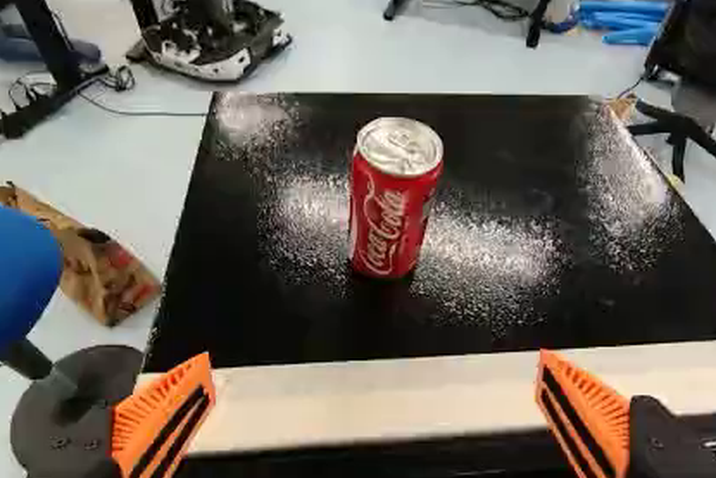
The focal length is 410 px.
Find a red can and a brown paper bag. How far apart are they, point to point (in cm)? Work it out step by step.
Red can: at (392, 204), depth ≈ 25.6 cm
Brown paper bag: at (94, 259), depth ≈ 97.6 cm
Gap across the image ≈ 67.0 cm
Depth gap = 97.6 − 25.6 = 72.0 cm
Distance = √(gap across the image² + depth gap²) = √(67.0² + 72.0²) = 98.4 cm
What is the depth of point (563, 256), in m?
0.348
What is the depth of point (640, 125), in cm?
180.5
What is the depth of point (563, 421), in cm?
15.5
